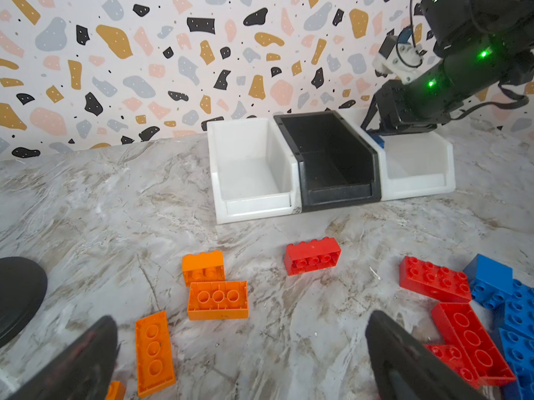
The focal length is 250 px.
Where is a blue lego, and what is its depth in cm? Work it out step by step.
Position in the image: (490, 275)
Opposite edges: (478, 302), (496, 262)
Size in pixels = √((496 − 478)² + (302 − 262)²) = 44 px
True size ≈ 4.9 cm
Distance = focal length × true size ÷ size in pixels = 250 × 4.9 ÷ 44 = 27.8 cm
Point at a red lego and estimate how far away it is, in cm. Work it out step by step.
Position in the image: (439, 283)
Opposite edges: (430, 297), (440, 266)
Size in pixels = √((440 − 430)² + (297 − 266)²) = 33 px
True size ≈ 3.7 cm
Distance = focal length × true size ÷ size in pixels = 250 × 3.7 ÷ 33 = 28.0 cm
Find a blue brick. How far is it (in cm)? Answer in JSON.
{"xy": [520, 352], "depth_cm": 24.0}
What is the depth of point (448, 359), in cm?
23.5
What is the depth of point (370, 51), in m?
0.59
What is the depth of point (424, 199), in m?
0.41
